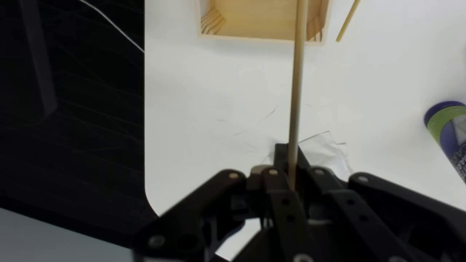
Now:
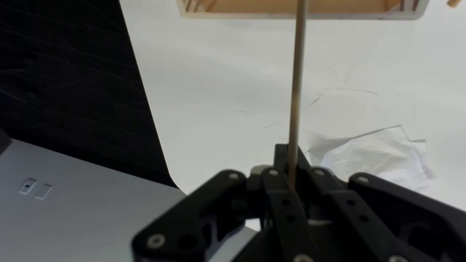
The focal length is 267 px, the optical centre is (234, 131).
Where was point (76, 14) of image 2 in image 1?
[53, 60]
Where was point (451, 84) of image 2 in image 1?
[354, 99]
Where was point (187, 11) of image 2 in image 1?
[202, 33]
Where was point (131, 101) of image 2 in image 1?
[92, 148]
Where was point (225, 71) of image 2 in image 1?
[212, 87]
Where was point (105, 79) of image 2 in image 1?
[68, 124]
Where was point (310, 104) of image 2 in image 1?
[270, 114]
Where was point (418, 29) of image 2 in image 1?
[331, 63]
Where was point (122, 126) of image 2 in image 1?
[76, 175]
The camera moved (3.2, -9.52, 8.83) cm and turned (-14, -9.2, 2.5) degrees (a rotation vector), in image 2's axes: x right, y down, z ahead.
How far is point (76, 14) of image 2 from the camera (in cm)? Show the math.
In image 1: (53, 60)
Lens distortion: small
With the camera's turn undone = (53, 60) rotated by (14, 9.2, -2.5) degrees = (93, 2)
Shift in x = 93 - 76 = 17 px
Pixels from centre = 93 - 234 = -141 px
Depth = (focal length * move right - pixels from centre * move ahead) / shift = (267 * 3.2 - (-141) * 8.83) / 17 = (854.4 - (-1245.03)) / 17 = 2099.43 / 17 = 123.5 cm
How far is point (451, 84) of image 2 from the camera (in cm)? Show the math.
In image 1: (354, 99)
Lens distortion: small
With the camera's turn undone = (354, 99) rotated by (14, 9.2, -2.5) degrees = (418, 15)
Shift in y = 15 - 84 = -69 px
Pixels from centre = 15 - 131 = -116 px
Depth = (focal length * move down - pixels from centre * move ahead) / shift = (267 * (-9.52) - (-116) * 8.83) / (-69) = (-2541.84 - (-1024.28)) / (-69) = -1517.56 / (-69) = 22.0 cm
